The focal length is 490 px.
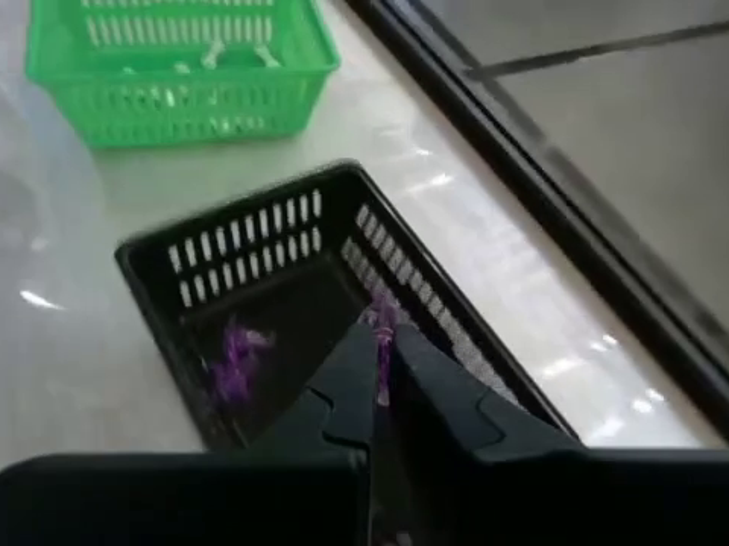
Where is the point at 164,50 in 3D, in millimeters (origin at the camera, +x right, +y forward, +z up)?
(-131, 314, 145)

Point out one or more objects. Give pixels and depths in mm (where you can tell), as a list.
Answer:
- purple trinket [383, 337]
- black basket [302, 241]: 240 mm
- green basket [173, 69]

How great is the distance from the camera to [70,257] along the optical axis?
234 mm

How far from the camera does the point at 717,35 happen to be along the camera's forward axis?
2436 millimetres

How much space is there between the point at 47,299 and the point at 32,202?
0.198 ft

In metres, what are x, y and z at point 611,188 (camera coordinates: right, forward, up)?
(0.820, 1.664, 0.281)

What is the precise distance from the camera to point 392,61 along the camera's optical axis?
0.368 metres

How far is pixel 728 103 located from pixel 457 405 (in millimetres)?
2633

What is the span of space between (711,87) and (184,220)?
2.628 metres

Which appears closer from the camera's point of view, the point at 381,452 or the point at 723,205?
the point at 381,452

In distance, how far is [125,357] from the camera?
8.43 inches

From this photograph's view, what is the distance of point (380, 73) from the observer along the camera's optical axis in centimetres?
35.7

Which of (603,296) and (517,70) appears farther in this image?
(517,70)

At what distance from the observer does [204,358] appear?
8.58 inches

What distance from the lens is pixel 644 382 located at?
25.9 cm

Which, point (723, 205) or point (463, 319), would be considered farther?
point (723, 205)

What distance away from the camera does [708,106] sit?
2.058 metres

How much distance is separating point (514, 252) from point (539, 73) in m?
1.919
